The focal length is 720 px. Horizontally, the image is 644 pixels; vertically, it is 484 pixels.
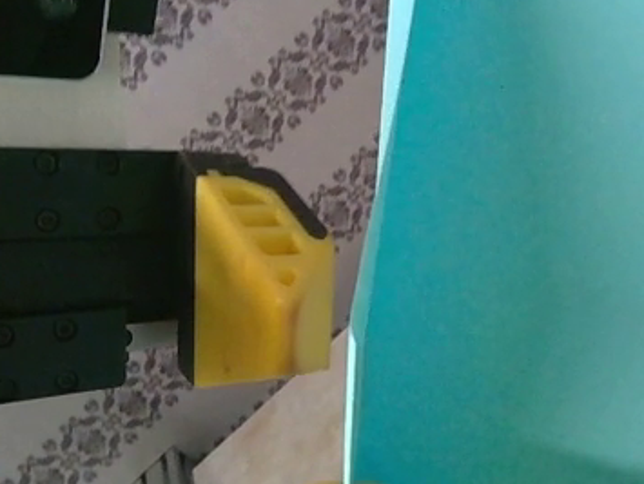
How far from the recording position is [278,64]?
71.7cm

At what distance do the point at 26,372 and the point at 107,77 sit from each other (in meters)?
0.082

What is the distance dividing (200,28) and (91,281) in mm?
538

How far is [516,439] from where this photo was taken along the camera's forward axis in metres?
0.099

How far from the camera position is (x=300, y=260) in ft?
0.528

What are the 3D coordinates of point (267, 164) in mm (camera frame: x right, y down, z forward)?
(-56, -80, 737)

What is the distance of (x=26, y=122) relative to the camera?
7.40 inches

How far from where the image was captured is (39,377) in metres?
0.194

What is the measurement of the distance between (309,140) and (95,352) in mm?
561

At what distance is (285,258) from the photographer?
160mm

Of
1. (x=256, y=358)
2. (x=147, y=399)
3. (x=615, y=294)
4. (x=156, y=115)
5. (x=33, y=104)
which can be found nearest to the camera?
(x=615, y=294)

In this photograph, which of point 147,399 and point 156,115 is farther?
point 147,399

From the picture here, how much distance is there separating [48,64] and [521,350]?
144 mm

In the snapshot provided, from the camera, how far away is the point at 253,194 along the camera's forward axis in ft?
0.608

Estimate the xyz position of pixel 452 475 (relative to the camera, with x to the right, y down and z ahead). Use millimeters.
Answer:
(19, 34, 101)

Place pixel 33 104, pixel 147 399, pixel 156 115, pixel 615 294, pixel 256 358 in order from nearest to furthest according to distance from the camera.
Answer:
pixel 615 294 < pixel 256 358 < pixel 33 104 < pixel 156 115 < pixel 147 399

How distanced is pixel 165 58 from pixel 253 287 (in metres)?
0.577

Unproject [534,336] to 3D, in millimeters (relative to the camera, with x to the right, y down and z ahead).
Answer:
(28, 13, 95)

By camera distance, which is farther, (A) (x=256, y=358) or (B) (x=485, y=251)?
(A) (x=256, y=358)

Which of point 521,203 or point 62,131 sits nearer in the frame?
point 521,203

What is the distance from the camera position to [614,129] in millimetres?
88

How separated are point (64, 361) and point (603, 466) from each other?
0.147 m

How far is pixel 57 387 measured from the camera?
0.197m
